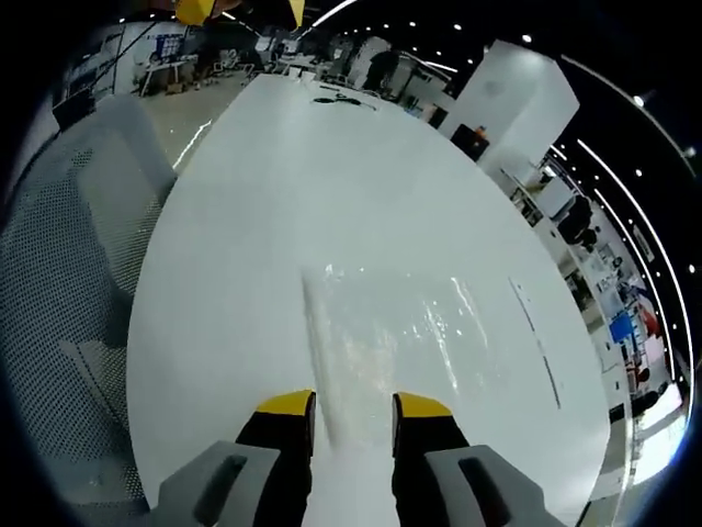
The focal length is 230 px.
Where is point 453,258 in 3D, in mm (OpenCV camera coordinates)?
(164, -37, 348)

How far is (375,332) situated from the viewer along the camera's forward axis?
0.221 metres

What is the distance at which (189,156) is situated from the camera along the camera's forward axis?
26.9 centimetres

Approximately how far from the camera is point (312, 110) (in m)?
0.579

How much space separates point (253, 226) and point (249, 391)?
6.80 inches

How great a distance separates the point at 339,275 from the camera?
244mm

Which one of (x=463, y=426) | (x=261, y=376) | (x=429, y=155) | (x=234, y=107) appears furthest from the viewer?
(x=429, y=155)

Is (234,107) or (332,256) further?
(234,107)

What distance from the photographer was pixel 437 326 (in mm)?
254

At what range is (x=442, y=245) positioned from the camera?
1.170 ft

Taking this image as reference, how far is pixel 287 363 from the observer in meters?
0.174

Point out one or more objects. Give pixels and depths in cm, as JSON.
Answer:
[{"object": "table", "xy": [362, 198], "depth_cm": 34.8}]

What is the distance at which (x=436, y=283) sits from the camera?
0.969 feet

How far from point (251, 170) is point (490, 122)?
3.100 m

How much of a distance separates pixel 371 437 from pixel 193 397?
14.4 cm

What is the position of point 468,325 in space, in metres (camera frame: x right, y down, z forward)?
(0.155, 0.058, 0.276)

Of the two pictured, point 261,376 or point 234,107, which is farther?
point 234,107

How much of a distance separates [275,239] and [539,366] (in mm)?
462
